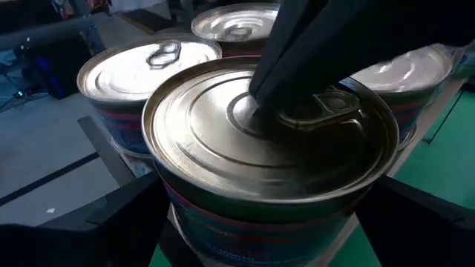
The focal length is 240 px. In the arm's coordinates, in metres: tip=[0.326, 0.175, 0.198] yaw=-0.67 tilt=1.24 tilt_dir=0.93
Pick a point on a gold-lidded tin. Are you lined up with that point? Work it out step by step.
Gold-lidded tin: at (267, 137)
Going straight down, the gripper lands at: (261, 177)
Error right in the image ≈ 0.002 m
Error up in the image ≈ -0.009 m, after correcting for the viewing angle (in raw pixels, the point is above the landing spot)
Image right, in the arm's axes = (cos(yaw), sin(yaw)) = (cos(-0.67), sin(-0.67)) = (0.784, -0.621)
Image up, in the arm's axes = (-sin(yaw), cos(yaw)) = (0.621, 0.784)
Move = error right · image right + error up · image up = 0.002 · (0.784, -0.621) + (-0.009) · (0.621, 0.784) = (-0.004, -0.008) m
Target = tip + move = (0.326, 0.175) + (-0.004, -0.008) = (0.322, 0.167) m
Length of the move = √((-0.004)² + (-0.008)²) = 0.009 m
Lined up (within 0.02 m)? 0.009 < 0.02, so yes
